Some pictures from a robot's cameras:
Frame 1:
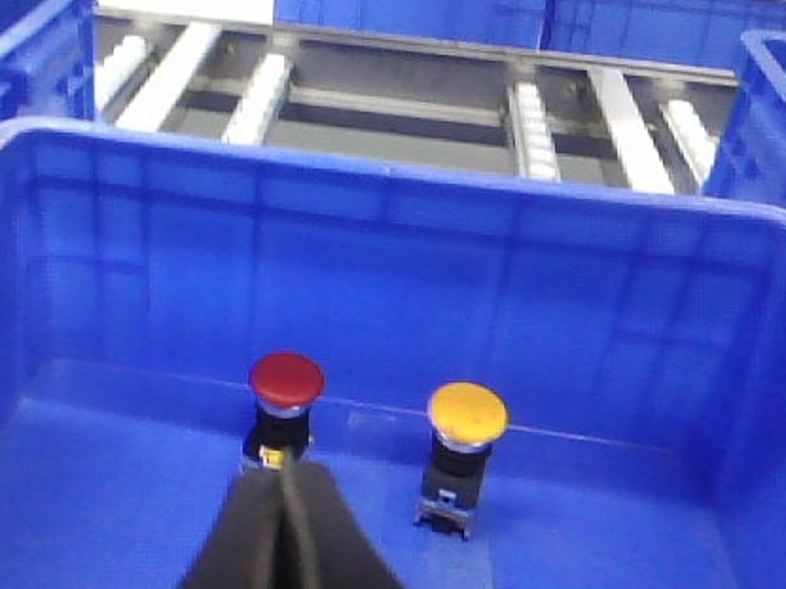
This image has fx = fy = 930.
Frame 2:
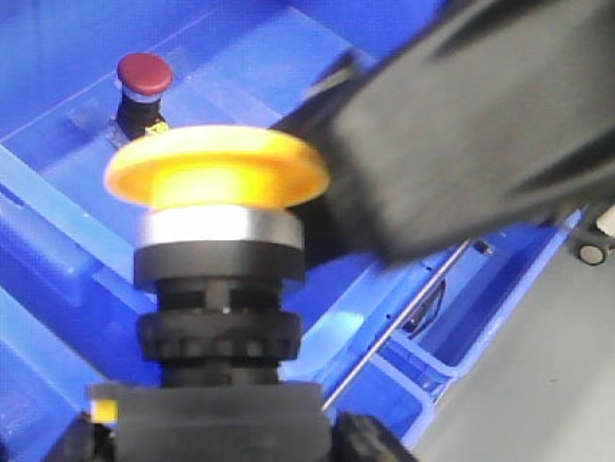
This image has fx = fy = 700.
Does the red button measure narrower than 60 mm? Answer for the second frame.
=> Yes.
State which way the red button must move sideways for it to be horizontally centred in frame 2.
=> Right.
